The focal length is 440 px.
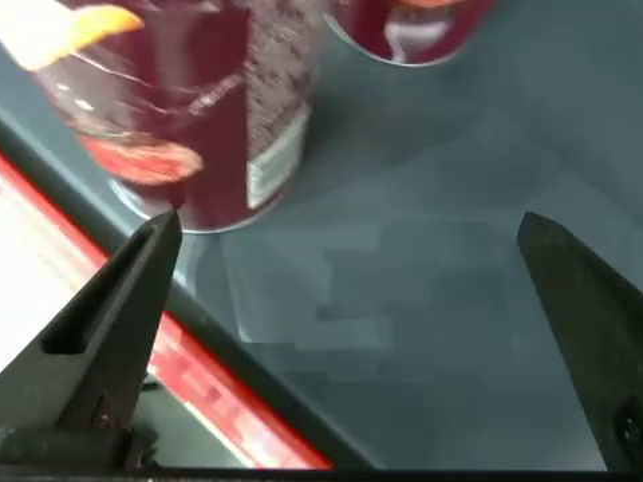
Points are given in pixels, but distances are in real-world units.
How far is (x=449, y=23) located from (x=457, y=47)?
22 millimetres

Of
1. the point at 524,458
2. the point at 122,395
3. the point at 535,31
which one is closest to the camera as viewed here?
the point at 122,395

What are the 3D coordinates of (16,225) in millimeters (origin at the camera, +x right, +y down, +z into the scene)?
(-104, -5, 147)

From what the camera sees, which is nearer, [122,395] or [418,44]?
[122,395]

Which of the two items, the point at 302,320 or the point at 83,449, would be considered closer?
the point at 83,449

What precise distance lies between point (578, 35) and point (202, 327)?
197mm

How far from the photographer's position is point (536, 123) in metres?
0.17

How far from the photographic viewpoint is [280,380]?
138mm

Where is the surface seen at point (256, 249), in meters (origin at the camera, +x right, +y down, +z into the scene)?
(-0.021, 0.003, 0.144)

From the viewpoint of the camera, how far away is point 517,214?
0.16 m

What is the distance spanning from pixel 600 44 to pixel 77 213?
224 mm

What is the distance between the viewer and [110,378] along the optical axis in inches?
3.11

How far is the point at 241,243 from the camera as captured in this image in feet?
0.47

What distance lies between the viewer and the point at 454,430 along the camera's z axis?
0.14m

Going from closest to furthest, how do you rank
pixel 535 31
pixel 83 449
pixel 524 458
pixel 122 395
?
1. pixel 83 449
2. pixel 122 395
3. pixel 524 458
4. pixel 535 31

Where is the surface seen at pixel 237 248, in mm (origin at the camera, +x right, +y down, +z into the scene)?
(-28, 2, 144)

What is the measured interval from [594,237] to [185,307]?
0.493 ft

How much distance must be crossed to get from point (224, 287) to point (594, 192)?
0.14m

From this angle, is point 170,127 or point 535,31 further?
point 535,31

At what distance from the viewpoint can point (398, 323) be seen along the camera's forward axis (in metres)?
0.14

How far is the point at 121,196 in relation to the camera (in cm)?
14.3

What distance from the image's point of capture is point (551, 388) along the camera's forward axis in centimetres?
14.5

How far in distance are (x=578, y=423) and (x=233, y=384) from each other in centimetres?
11.3
